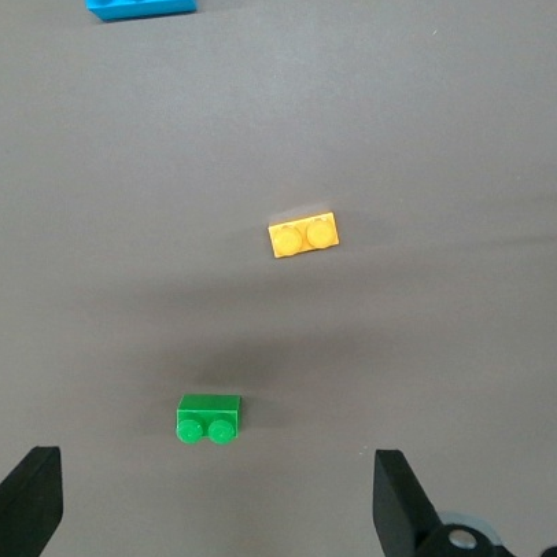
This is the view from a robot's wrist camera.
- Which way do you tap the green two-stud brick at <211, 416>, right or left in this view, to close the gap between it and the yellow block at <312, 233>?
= right
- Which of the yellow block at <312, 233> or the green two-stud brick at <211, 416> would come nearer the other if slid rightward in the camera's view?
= the green two-stud brick
